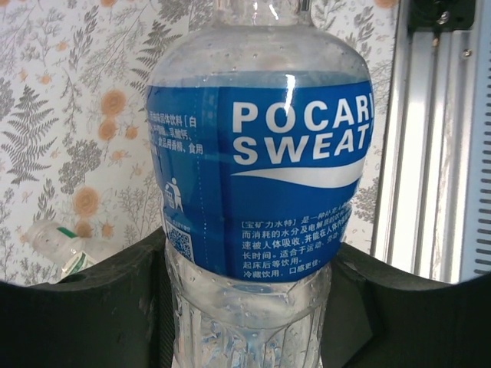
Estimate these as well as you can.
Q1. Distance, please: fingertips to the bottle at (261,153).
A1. 9.1 cm

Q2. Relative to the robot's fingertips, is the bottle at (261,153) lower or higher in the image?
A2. higher

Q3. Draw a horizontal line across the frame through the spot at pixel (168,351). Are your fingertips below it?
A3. no

